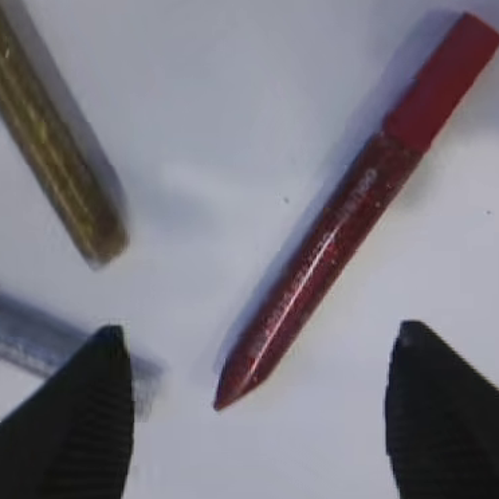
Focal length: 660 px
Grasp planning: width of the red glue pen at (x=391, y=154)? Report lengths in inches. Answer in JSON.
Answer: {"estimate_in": 0.5}
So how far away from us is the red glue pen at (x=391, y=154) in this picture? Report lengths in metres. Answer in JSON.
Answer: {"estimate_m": 0.163}
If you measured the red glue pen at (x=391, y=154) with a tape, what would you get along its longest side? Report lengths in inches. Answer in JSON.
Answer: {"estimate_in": 5.2}
